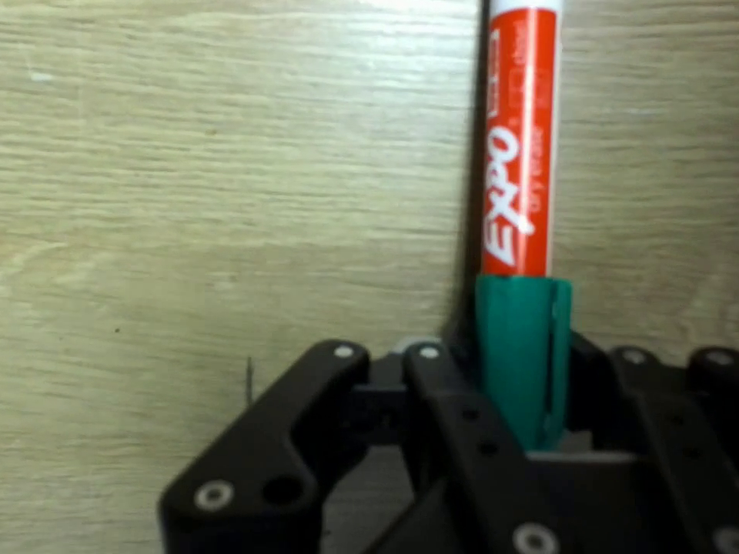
the green cap located at (516, 338) range from camera (inches): 5.3
depth of the spot at pixel (164, 429) (inches): 7.1
range the spot at pixel (164, 429) to the green cap located at (516, 338) (inches): 4.6
the spot at pixel (263, 340) depth value (inches): 6.9
